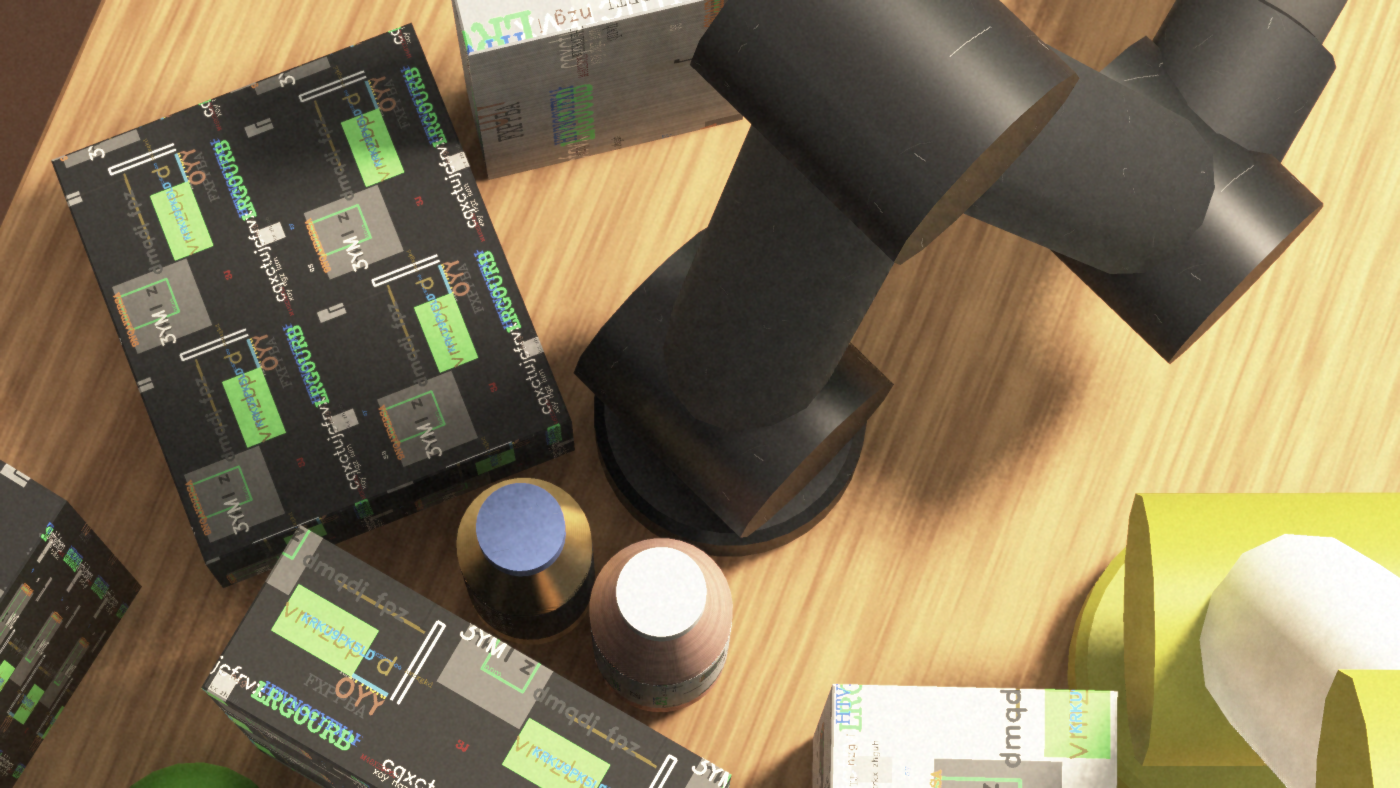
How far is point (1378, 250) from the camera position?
1.551 metres

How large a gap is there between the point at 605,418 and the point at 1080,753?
244mm

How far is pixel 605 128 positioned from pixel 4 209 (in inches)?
29.68

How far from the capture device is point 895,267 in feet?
5.077

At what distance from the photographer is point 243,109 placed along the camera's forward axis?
149.2cm

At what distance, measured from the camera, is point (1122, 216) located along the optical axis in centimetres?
130.9

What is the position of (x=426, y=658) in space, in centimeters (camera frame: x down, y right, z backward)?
(8.4, -8.7, -131.4)

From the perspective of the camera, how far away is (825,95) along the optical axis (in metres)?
1.157

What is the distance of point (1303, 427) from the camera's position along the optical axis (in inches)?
60.56

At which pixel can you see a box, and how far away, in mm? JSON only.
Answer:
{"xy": [315, 304], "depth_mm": 1479}

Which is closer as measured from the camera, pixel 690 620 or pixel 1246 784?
pixel 690 620

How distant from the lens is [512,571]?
1.396 meters

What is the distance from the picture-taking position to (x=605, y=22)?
138.1 cm

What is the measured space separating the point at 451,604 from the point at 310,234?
148 millimetres

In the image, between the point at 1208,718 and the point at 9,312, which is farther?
the point at 9,312

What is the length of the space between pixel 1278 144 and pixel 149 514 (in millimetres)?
439

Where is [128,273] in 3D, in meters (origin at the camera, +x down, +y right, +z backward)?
(-0.043, -0.204, -1.480)
